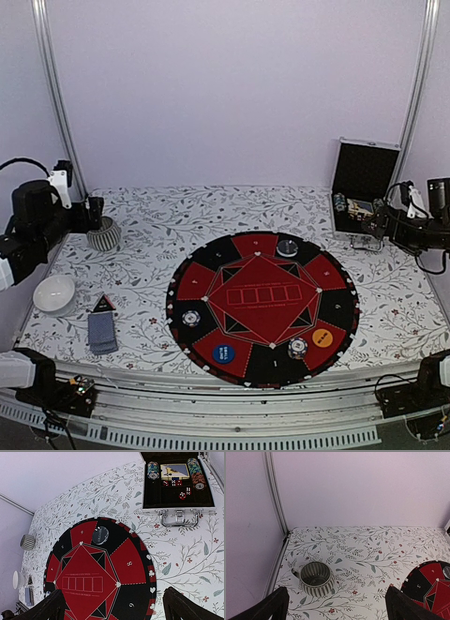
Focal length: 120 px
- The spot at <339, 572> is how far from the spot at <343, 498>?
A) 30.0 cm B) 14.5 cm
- A
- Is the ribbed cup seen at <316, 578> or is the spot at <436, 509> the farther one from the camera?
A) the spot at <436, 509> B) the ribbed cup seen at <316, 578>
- A
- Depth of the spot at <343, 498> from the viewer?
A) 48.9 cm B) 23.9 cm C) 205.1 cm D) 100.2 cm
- A
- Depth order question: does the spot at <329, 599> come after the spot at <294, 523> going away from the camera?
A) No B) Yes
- A
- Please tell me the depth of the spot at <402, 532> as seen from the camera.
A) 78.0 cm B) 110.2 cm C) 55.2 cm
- C
